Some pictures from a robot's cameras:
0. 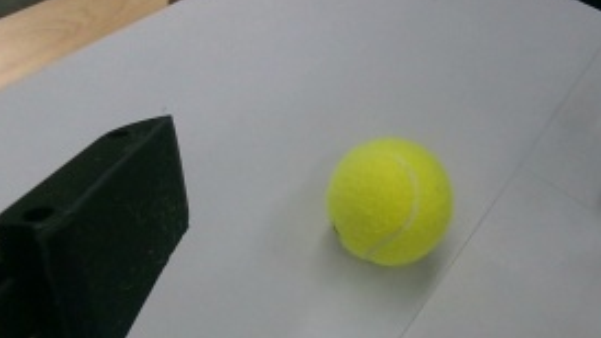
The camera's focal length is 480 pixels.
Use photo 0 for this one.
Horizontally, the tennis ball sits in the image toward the right.
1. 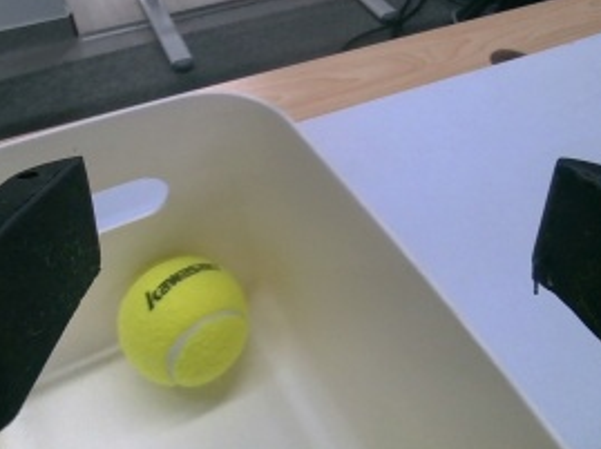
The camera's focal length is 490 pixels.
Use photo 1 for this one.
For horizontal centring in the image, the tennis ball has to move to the right.
